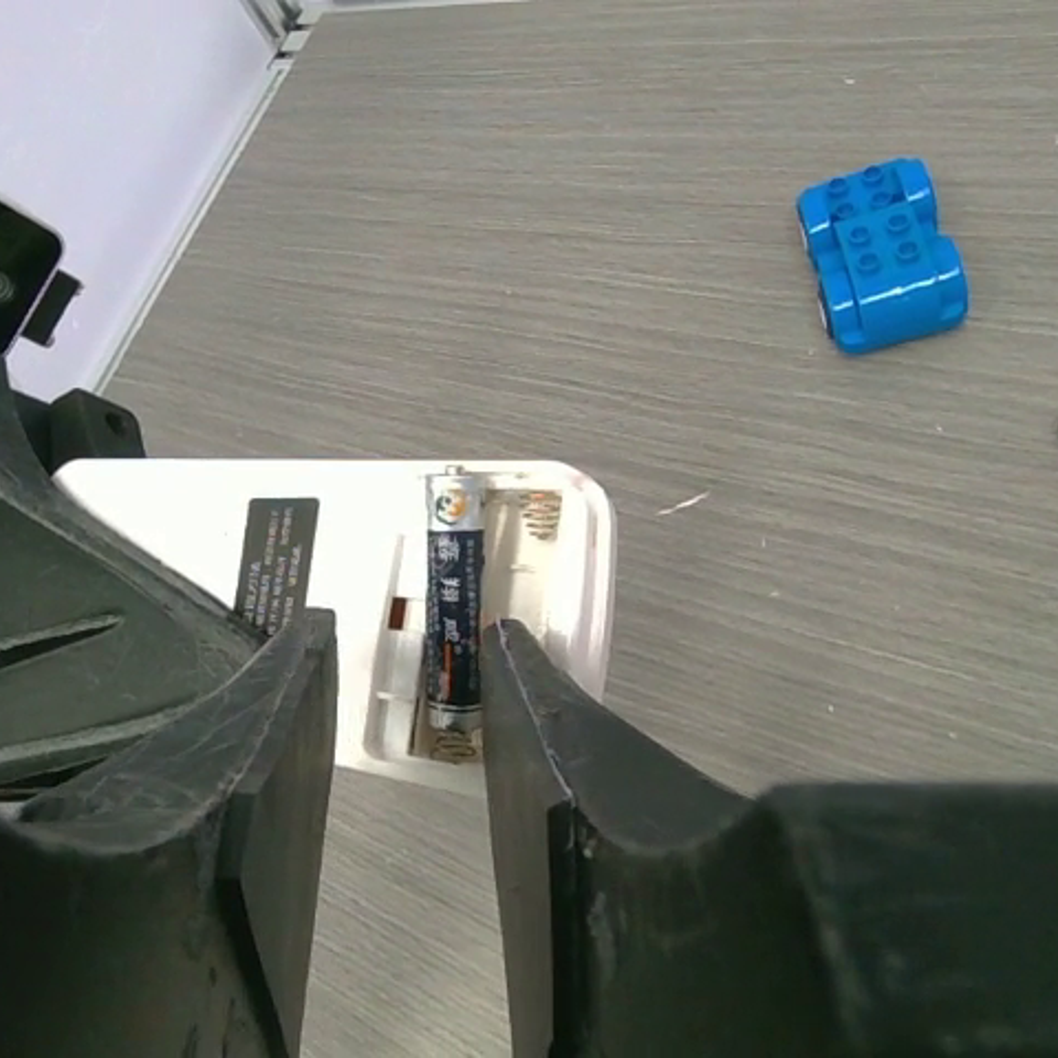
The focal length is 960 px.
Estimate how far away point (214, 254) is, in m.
0.687
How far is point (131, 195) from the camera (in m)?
0.753
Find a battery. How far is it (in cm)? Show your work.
Pixel: (457, 512)
Endpoints: (452, 730), (455, 468)
Span in the image = √((455 - 452)² + (730 - 468)²) = 262 px
True span ≈ 4.2 cm
Distance from the camera = focal length · true span / span in the image = 960 · 4.2 / 262 = 15.4 cm
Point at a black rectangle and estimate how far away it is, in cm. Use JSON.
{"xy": [281, 519], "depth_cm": 17.6}
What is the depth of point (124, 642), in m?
0.175
